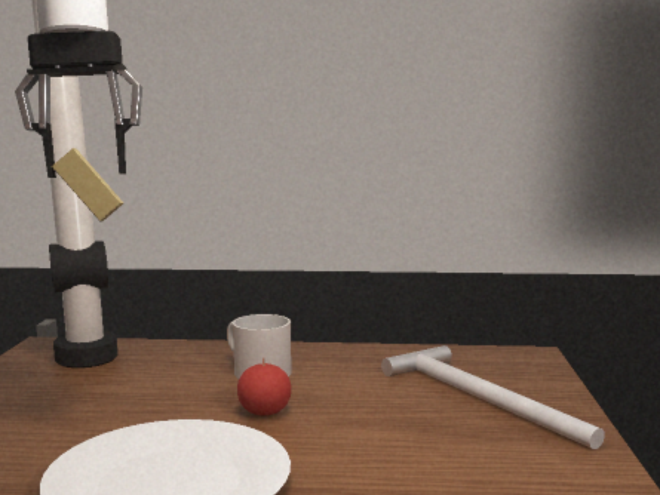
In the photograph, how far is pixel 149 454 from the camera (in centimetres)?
81.6

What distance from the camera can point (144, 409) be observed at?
0.952m

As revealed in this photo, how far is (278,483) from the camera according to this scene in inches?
28.39

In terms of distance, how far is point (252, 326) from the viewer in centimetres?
111.0

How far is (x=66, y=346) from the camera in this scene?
3.628 ft

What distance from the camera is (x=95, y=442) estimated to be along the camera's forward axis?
81.6 cm

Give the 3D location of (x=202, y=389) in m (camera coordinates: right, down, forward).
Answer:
(-0.176, 0.195, 1.024)

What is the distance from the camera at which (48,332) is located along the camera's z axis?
253.5 cm

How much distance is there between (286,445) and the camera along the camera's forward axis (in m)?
0.848

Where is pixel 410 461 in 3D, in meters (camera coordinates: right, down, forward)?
(0.087, 0.233, 0.807)

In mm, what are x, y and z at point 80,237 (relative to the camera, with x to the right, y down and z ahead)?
(-365, -14, 1104)

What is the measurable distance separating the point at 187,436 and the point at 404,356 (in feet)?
1.188

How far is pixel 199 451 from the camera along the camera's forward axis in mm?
823
